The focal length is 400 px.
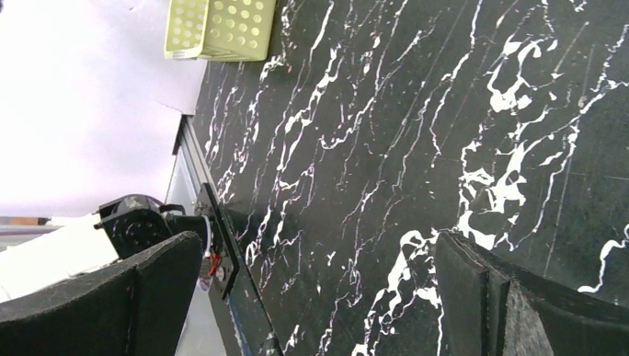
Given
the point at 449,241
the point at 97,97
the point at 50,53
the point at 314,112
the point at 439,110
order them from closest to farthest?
the point at 449,241, the point at 439,110, the point at 314,112, the point at 50,53, the point at 97,97

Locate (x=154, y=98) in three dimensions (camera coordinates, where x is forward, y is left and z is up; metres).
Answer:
(0.768, 0.298, 0.147)

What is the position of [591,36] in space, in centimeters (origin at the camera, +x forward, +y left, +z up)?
(18.5, -13.3, 6.8)

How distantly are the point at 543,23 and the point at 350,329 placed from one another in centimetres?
25.1

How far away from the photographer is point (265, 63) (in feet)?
1.669

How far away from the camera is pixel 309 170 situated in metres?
0.394

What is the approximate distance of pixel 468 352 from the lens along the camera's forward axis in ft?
0.362

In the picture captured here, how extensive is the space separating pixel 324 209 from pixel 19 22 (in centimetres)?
57.6

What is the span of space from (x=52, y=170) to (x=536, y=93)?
0.826 metres

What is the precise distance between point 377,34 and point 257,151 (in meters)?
0.236

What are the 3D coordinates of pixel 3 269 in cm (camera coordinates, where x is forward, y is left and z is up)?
(47.1, 35.6, -10.5)

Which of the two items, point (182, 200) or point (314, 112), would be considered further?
point (182, 200)

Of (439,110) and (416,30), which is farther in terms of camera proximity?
(416,30)

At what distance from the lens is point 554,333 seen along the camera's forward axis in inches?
2.67

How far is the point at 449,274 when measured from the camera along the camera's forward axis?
0.128 m

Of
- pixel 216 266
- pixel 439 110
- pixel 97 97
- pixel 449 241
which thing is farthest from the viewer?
pixel 97 97

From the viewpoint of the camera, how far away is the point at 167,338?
0.387ft

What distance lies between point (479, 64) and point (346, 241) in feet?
0.562

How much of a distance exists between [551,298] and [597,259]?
126 mm

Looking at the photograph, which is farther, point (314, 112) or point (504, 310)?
point (314, 112)

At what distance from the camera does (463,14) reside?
252 millimetres

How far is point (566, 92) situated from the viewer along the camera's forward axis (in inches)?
7.55

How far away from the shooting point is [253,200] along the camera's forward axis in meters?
0.502
